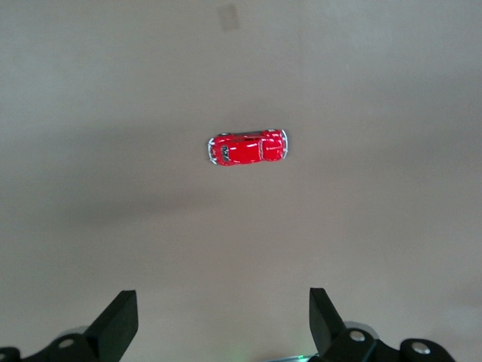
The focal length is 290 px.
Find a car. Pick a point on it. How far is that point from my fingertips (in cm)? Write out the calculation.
Where the fingertips would meet: pixel (225, 294), depth: about 16.4 cm
Car: pixel (248, 147), depth: about 41.6 cm
Ahead = object depth - fingertip depth = 41.6 - 16.4 = 25.2 cm
Right of the fingertips: about 1.8 cm
Down from the fingertips: about -11.5 cm
Straight-line distance = sqrt(ahead^2 + right^2 + down^2) = sqrt(25.2^2 + 1.8^2 + (-11.5)^2) = 27.8 cm
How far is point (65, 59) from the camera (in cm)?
38.0
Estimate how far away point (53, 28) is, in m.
0.366
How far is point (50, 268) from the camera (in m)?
0.498
